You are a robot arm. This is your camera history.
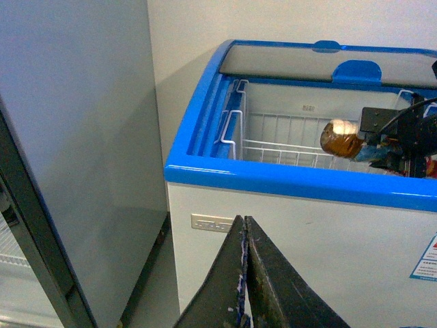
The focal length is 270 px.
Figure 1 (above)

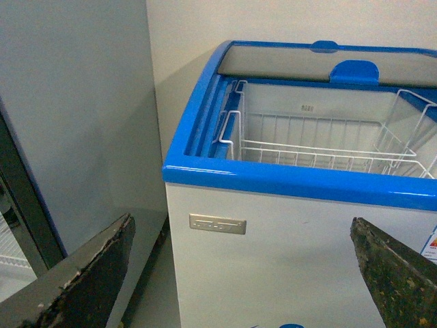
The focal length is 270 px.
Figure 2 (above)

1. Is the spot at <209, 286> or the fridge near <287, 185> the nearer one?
fridge near <287, 185>
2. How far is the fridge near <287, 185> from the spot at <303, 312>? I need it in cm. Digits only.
23.5
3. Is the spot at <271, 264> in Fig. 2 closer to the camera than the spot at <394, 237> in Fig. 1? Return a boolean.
false
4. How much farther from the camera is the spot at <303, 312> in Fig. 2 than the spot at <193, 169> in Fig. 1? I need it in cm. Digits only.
10.3
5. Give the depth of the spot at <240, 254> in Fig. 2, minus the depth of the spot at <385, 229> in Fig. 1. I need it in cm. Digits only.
5.5
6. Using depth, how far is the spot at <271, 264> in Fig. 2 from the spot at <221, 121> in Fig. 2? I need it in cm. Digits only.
24.5
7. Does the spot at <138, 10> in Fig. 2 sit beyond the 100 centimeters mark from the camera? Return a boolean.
false
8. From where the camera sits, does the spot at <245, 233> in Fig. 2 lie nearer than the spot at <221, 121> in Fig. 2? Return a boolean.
true
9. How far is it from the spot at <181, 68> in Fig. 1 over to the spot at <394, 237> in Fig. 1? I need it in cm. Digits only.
72.8
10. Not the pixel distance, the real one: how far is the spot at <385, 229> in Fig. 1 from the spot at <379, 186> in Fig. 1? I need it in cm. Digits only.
6.1
